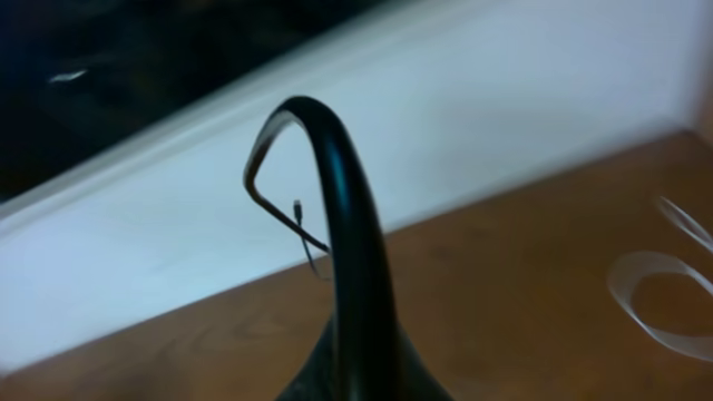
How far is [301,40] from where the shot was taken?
19.19 inches

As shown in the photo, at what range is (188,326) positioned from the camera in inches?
31.15

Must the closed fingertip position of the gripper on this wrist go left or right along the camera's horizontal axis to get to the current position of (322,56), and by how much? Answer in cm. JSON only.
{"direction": "left", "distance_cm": 4.0}

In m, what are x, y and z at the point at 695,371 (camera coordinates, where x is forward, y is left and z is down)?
(0.433, -0.413, 0.208)

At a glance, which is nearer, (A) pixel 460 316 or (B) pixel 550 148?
(A) pixel 460 316

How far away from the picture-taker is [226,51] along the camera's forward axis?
494 mm

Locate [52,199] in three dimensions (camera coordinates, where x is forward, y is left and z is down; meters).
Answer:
(0.551, 0.462, 0.002)

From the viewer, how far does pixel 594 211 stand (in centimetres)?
59.2

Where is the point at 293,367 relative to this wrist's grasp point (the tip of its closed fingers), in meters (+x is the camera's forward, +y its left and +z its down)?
(0.546, 0.106, 0.264)

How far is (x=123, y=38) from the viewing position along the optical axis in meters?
0.473

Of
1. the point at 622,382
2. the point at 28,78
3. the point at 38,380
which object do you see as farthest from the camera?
the point at 38,380

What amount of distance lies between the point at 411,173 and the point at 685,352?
42.7cm

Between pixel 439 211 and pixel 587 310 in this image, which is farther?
pixel 439 211

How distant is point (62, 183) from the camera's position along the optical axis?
0.557 meters

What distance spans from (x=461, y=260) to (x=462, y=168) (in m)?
0.160

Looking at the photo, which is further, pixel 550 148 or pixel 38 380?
pixel 38 380

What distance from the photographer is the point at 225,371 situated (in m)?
0.689

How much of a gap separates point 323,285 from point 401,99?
0.395 metres

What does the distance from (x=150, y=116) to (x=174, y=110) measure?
4.1 cm

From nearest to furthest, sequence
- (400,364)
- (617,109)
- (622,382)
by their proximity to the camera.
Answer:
(400,364)
(622,382)
(617,109)

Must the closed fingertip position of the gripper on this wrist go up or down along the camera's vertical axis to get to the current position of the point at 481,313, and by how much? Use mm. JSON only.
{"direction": "down", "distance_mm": 146}

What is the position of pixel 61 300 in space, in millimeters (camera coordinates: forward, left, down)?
(737, 600, 209)

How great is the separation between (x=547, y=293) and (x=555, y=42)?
0.360 m

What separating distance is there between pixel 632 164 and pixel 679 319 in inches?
10.44

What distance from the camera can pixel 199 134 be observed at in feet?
1.652

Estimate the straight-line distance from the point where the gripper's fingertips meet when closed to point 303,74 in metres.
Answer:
0.433

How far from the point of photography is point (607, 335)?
48.7 cm
